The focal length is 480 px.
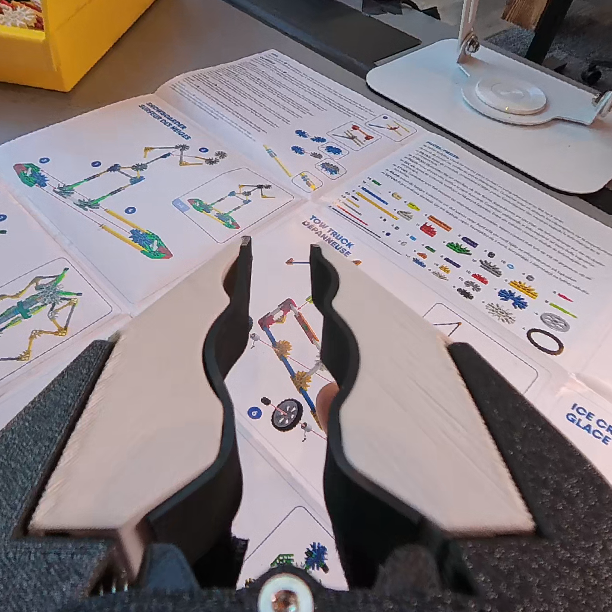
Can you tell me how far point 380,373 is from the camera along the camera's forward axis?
89 millimetres

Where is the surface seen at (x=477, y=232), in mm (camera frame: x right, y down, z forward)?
(115, -50, 330)

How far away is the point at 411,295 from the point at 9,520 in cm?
24.9

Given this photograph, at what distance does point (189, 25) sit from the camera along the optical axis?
1.603 ft

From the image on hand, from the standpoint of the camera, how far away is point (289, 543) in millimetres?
198

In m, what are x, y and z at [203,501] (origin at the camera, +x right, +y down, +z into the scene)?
(-0.015, 0.028, 0.069)

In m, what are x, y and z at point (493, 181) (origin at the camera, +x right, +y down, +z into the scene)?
(0.140, -0.095, 0.367)

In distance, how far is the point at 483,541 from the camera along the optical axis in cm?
6.4

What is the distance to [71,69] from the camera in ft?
1.240

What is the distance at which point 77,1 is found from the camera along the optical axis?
1.192ft

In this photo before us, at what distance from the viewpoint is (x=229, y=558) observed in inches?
7.55

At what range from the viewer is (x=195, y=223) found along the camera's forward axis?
12.08 inches

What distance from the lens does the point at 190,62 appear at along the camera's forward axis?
17.25 inches
